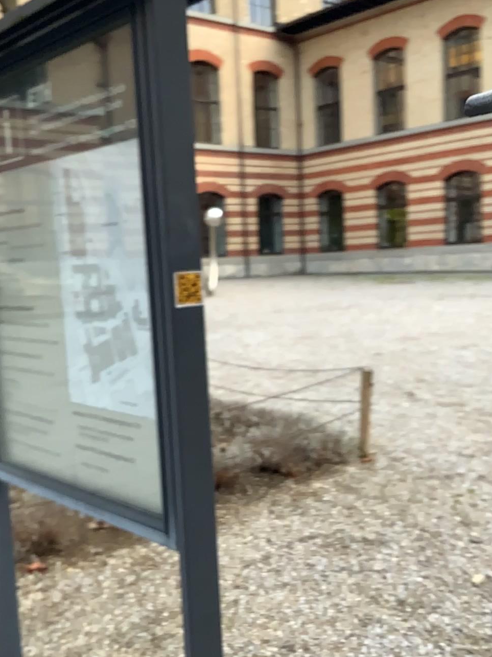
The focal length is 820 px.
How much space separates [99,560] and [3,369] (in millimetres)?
1704

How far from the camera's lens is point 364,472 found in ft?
16.0

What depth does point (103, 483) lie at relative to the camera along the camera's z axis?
1.94 m

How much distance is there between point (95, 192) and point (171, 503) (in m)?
0.71

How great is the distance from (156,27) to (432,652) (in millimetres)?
2256

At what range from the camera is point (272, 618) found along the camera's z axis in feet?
10.3

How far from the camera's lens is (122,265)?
70.3 inches

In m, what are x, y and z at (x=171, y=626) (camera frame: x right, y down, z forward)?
(-0.28, 1.12, 3.07)

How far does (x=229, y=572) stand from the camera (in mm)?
3642

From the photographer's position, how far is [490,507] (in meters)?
4.20

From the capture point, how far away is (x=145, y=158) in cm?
157

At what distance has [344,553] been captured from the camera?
12.2ft

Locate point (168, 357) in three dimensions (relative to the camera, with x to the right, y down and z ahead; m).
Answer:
(-0.15, 0.06, 1.64)

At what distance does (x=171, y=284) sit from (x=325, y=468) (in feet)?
11.5

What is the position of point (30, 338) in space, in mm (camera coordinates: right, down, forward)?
(-566, 26, 2164)

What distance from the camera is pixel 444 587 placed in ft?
10.9
